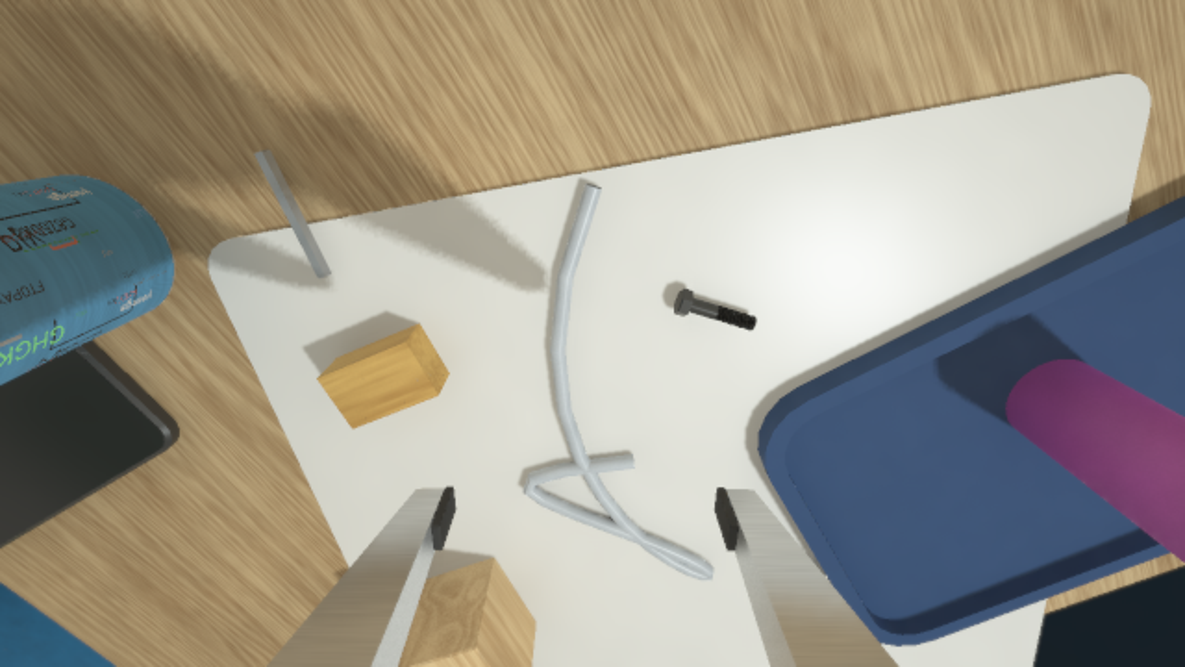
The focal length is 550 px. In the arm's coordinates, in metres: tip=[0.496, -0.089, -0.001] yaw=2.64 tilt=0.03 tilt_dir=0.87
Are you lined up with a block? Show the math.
Block: at (386, 377)
Spot straight below the gripper: (587, 344)
Error right in the picture ≈ -0.076 m
Error up in the picture ≈ -0.005 m
Picture right, in the arm's axes = (cos(yaw), sin(yaw)) = (cos(2.64), sin(2.64)) = (-0.877, 0.481)
Picture up, in the arm's axes = (-sin(yaw), cos(yaw)) = (-0.481, -0.877)
Move = error right * picture right + error up * picture up = -0.076 * (-0.877, 0.481) + (-0.005) * (-0.481, -0.877) = (0.069, -0.032) m
New position = tip + move = (0.496, -0.089) + (0.069, -0.032) = (0.565, -0.121) m
Distance to move = sqrt(0.069^2 + (-0.032)^2) = 0.076 m
Lined up (within 0.02 m)? 0.076 >= 0.02, so no
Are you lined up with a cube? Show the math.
Cube: at (471, 621)
Spot straight below the gripper: (587, 344)
Error right in the picture ≈ -0.049 m
Error up in the picture ≈ -0.114 m
Picture right, in the arm's axes = (cos(yaw), sin(yaw)) = (cos(2.64), sin(2.64)) = (-0.877, 0.481)
Picture up, in the arm's axes = (-sin(yaw), cos(yaw)) = (-0.481, -0.877)
Move = error right * picture right + error up * picture up = -0.049 * (-0.877, 0.481) + (-0.114) * (-0.481, -0.877) = (0.098, 0.076) m
New position = tip + move = (0.496, -0.089) + (0.098, 0.076) = (0.594, -0.013) m
Distance to move = sqrt(0.098^2 + 0.076^2) = 0.124 m
Lined up (within 0.02 m)? 0.124 >= 0.02, so no
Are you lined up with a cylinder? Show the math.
Cylinder: at (1108, 441)
Spot straight below the gripper: (587, 344)
Error right in the picture ≈ 0.175 m
Error up in the picture ≈ -0.013 m
Picture right, in the arm's axes = (cos(yaw), sin(yaw)) = (cos(2.64), sin(2.64)) = (-0.877, 0.481)
Picture up, in the arm's axes = (-sin(yaw), cos(yaw)) = (-0.481, -0.877)
Move = error right * picture right + error up * picture up = 0.175 * (-0.877, 0.481) + (-0.013) * (-0.481, -0.877) = (-0.147, 0.096) m
New position = tip + move = (0.496, -0.089) + (-0.147, 0.096) = (0.349, 0.007) m
Distance to move = sqrt((-0.147)^2 + 0.096^2) = 0.176 m
Lined up (within 0.02 m)? 0.176 >= 0.02, so no
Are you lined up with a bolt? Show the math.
Bolt: at (711, 310)
Spot straight below the gripper: (587, 344)
Error right in the picture ≈ 0.046 m
Error up in the picture ≈ 0.018 m
Picture right, in the arm's axes = (cos(yaw), sin(yaw)) = (cos(2.64), sin(2.64)) = (-0.877, 0.481)
Picture up, in the arm's axes = (-sin(yaw), cos(yaw)) = (-0.481, -0.877)
Move = error right * picture right + error up * picture up = 0.046 * (-0.877, 0.481) + 0.018 * (-0.481, -0.877) = (-0.049, 0.006) m
New position = tip + move = (0.496, -0.089) + (-0.049, 0.006) = (0.447, -0.083) m
Distance to move = sqrt((-0.049)^2 + 0.006^2) = 0.049 m
Lined up (within 0.02 m)? 0.049 >= 0.02, so no
